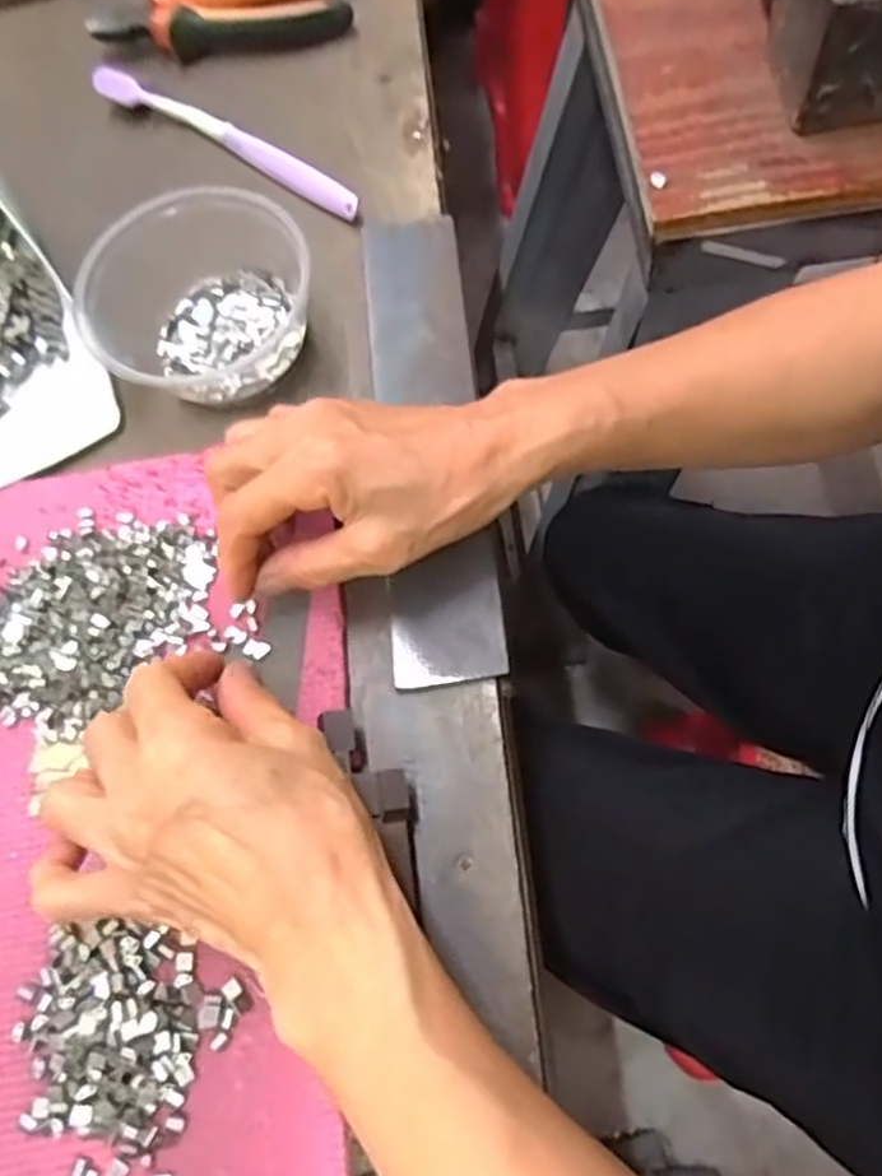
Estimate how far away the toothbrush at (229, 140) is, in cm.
44.8
